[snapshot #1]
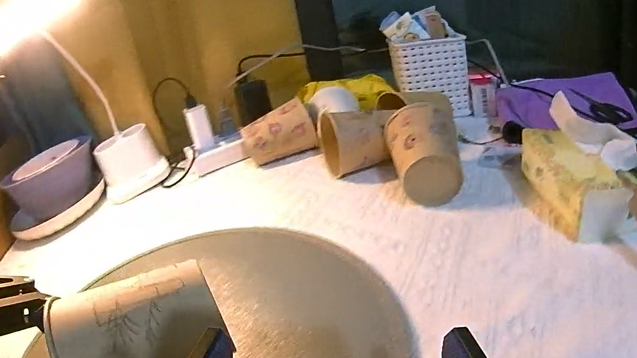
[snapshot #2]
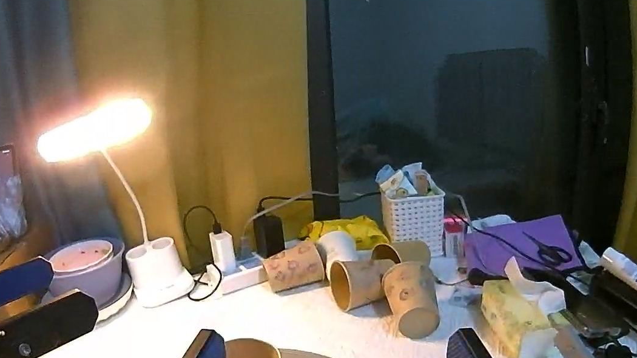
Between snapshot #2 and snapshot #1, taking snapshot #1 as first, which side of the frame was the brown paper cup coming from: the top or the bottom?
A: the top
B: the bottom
A
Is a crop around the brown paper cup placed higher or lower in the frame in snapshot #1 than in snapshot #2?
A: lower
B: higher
B
